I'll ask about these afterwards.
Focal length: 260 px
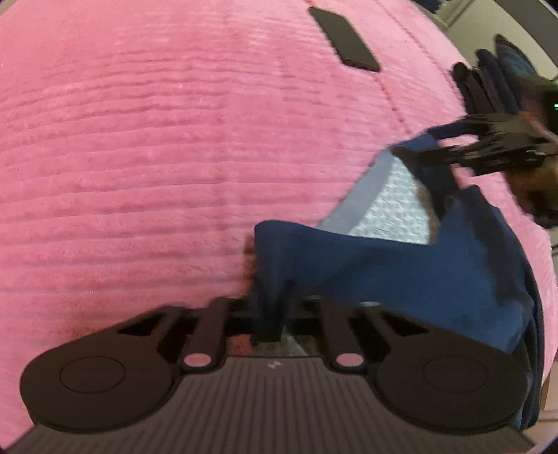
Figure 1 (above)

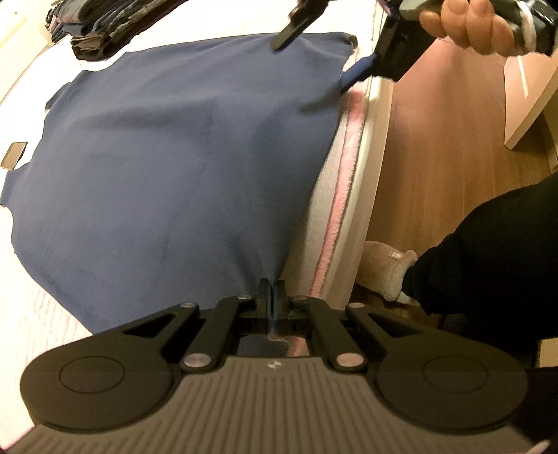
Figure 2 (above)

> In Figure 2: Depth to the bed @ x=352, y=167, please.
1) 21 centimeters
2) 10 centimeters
1
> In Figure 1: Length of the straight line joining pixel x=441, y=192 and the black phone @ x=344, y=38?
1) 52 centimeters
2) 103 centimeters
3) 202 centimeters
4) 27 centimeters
4
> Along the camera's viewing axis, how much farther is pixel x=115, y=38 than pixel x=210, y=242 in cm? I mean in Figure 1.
3 centimeters.
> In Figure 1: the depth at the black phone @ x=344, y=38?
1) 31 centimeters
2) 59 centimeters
1
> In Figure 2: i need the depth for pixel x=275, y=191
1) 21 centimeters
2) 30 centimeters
1
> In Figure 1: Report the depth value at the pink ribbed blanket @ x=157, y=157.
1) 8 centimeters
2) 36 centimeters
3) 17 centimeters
3
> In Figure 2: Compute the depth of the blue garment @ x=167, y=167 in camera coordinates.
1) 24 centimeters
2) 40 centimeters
1
